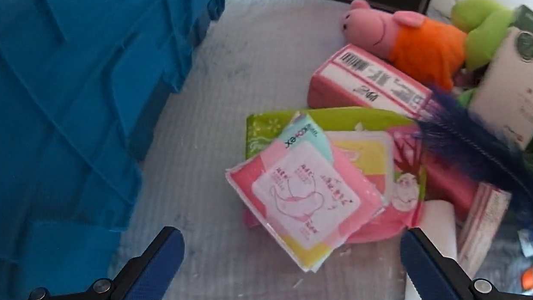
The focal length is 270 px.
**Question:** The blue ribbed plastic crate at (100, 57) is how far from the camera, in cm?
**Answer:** 10.1 cm

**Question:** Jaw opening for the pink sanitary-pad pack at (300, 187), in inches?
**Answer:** 3.1 in

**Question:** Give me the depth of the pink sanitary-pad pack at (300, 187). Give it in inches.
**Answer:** 6.5 in

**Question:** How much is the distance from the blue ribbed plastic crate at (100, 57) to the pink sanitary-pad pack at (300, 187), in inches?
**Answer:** 5.5 in

